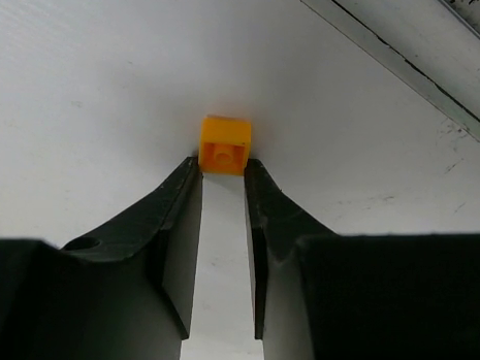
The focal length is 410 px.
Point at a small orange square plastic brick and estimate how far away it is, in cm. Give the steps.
Position in the image: (224, 154)
Endpoints: (201, 143), (249, 148)
Size in pixels = √((249 - 201)² + (148 - 143)²) = 48 px
True size ≈ 1.6 cm
Distance from the camera = focal length × true size / size in pixels = 410 × 1.6 / 48 = 13.7 cm
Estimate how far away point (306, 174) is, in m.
0.151
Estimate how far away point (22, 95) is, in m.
0.131
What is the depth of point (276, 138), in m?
0.139
